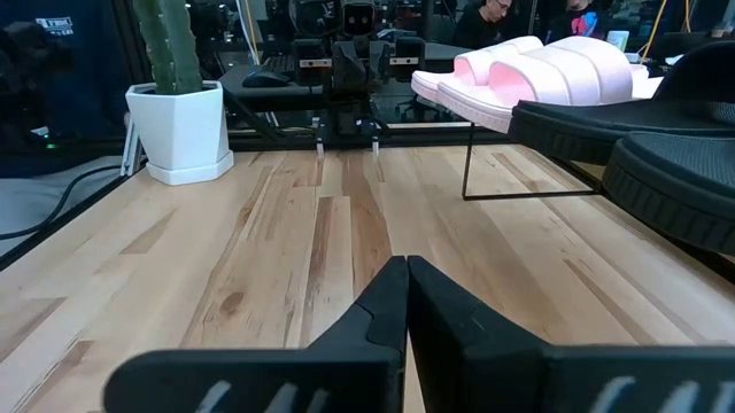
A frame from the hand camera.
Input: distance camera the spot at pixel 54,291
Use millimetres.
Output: 349
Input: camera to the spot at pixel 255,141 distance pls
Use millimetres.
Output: 729
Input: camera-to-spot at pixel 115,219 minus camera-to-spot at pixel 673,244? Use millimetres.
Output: 64
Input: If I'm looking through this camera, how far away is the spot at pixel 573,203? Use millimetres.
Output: 512
